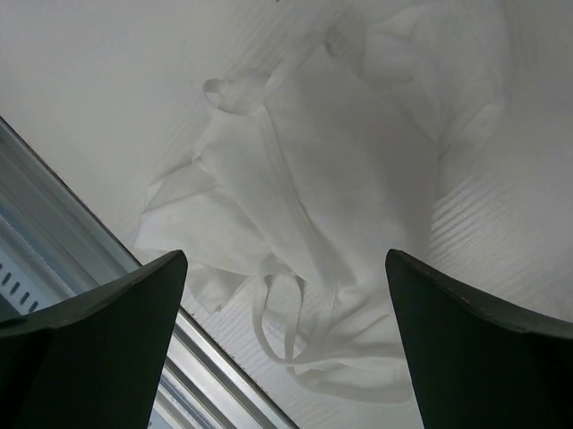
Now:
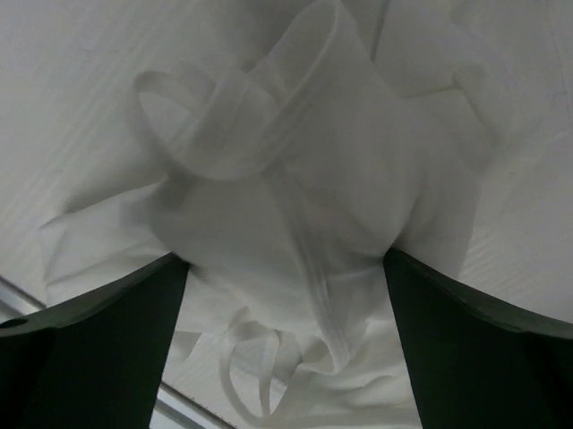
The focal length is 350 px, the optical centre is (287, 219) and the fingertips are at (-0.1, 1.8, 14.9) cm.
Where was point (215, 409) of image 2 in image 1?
[248, 367]
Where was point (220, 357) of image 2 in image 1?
[253, 305]
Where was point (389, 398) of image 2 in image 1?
[388, 338]
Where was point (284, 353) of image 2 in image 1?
[306, 306]
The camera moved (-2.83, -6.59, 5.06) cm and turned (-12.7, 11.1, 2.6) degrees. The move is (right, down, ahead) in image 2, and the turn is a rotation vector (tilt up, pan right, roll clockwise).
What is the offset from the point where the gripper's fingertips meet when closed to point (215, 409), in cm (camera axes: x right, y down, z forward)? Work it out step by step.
In image 1: (248, 367)
Lens distortion: small
Without the rotation = (248, 367) rotated by (12.7, -11.1, -2.6) degrees = (187, 289)
Parallax in y = 289 − 409 = -120 px
Pixels from centre = 289 − 219 = 70 px
Depth = (focal length × move down − pixels from centre × move ahead) ÷ parallax = (350 × (-6.59) − 70 × 5.06) ÷ (-120) = (-2306.5 − 354.2) ÷ (-120) = -2660.7 ÷ (-120) = 22.2 cm
Right of the camera ≈ -4.6 cm
Down from the camera ≈ 12.2 cm
Offset = (right, down, depth) − fingertips = (-4.6, 12.2, 22.2) − (-0.1, 1.8, 14.9) = (-4.5, 10.4, 7.3) cm
Between the fingers? no
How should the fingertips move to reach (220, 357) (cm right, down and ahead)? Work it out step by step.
In image 1: (253, 305)
Lens distortion: small
Without the rotation = (253, 305) rotated by (12.7, -11.1, -2.6) degrees = (186, 230)
Parallax in y = 230 − 357 = -127 px
Pixels from centre = 230 − 219 = 11 px
Depth = (focal length × move down − pixels from centre × move ahead) ÷ parallax = (350 × (-6.59) − 11 × 5.06) ÷ (-127) = (-2306.5 − 55.66) ÷ (-127) = -2362.16 ÷ (-127) = 18.6 cm
Right of the camera = (x − centre x) × depth ÷ focal length = (220 − 287) × 18.6 ÷ 350 = -3.6 cm
Down from the camera = (y − centre y) × depth ÷ focal length = (357 − 219) × 18.6 ÷ 350 = 7.3 cm
Offset = (right, down, depth) − fingertips = (-3.6, 7.3, 18.6) − (-0.1, 1.8, 14.9) = (-3.5, 5.5, 3.7) cm
Between the fingers? no
